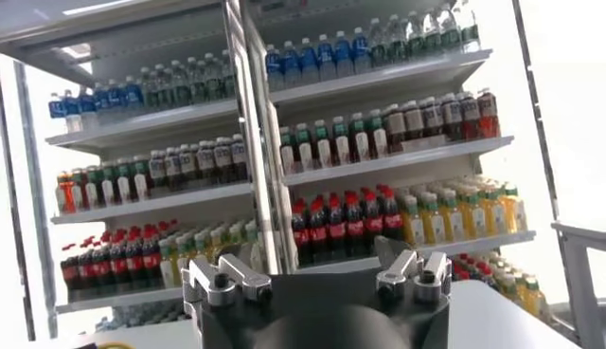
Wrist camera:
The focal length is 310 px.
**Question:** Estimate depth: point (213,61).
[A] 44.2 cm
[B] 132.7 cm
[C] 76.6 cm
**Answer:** [B]

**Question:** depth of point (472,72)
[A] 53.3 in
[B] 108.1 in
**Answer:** [A]

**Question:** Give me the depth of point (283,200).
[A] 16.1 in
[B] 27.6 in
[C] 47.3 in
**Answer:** [C]

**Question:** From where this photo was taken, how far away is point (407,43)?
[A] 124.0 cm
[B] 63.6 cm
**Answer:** [A]

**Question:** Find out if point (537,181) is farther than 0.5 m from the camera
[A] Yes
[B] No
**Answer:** [A]

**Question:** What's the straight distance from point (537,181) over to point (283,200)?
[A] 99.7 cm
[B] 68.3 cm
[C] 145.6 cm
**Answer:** [A]

